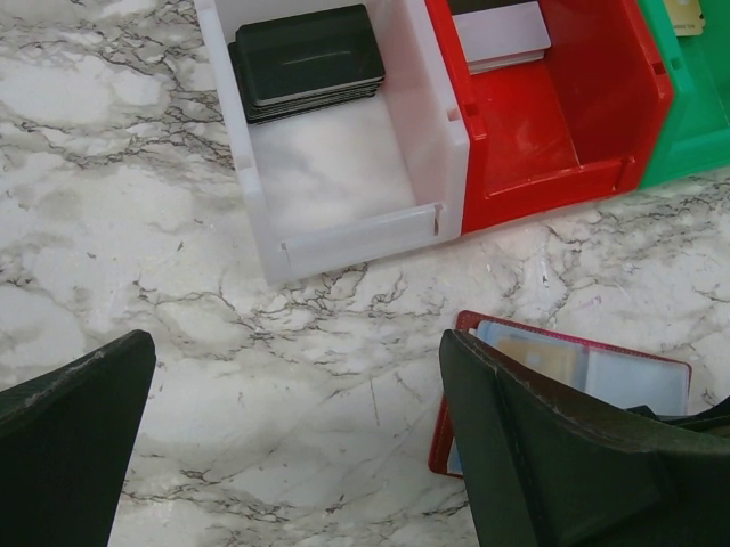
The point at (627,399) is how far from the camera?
33cm, roughly.

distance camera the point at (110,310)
That's 29cm.

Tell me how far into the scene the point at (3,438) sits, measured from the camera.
7cm.

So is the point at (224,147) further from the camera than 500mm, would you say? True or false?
false

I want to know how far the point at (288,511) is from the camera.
29cm, roughly.

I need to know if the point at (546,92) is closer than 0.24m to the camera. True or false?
false

